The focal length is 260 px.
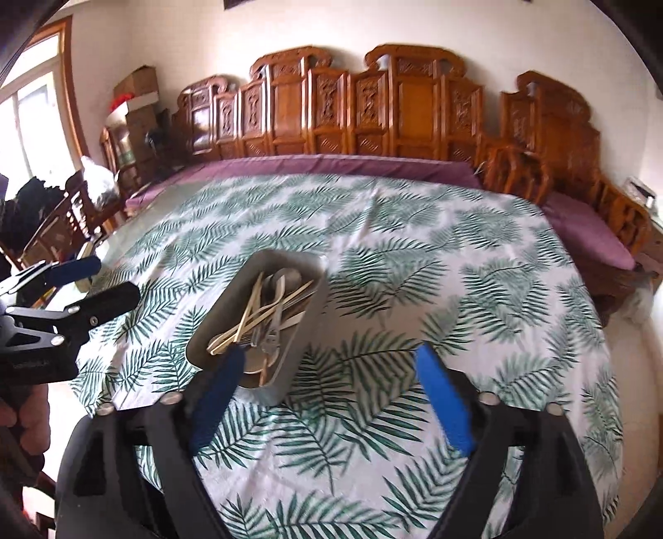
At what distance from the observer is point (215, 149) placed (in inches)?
57.76

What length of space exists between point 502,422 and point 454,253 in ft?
1.354

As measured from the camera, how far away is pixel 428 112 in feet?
3.295

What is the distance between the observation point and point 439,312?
13.15 inches

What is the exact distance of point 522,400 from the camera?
219mm

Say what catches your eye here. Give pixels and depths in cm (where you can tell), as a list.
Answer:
- wooden chair (61,223)
- utensils (269,311): 32.3 cm
- tray (315,270)

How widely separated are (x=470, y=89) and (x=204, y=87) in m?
1.649

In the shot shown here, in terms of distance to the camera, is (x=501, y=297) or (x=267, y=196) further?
(x=267, y=196)

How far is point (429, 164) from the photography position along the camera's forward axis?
1.058 metres

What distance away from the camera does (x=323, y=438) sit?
228 millimetres

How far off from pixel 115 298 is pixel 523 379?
409 millimetres

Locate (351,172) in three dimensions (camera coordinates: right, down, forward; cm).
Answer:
(9.2, -45.9, 102.0)

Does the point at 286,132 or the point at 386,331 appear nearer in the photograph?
the point at 386,331

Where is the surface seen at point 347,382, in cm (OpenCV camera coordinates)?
(2.0, 11.6, 27.5)

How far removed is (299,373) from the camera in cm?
28.7

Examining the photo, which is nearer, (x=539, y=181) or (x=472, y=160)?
(x=539, y=181)

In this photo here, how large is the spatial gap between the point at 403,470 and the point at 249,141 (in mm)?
1688

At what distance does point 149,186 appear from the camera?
4.360 ft
